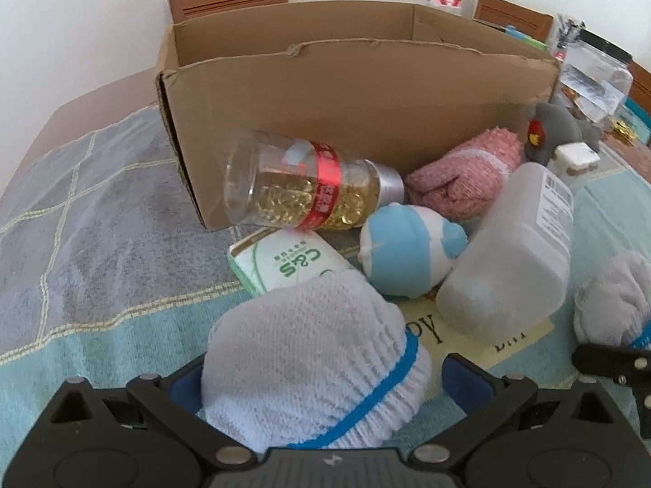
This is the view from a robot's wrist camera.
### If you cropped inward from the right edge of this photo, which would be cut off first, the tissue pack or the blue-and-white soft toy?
the blue-and-white soft toy

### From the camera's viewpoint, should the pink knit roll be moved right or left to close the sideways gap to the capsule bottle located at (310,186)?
left

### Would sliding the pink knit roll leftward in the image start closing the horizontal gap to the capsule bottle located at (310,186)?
yes

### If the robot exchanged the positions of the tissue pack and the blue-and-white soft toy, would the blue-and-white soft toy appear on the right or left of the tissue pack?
left

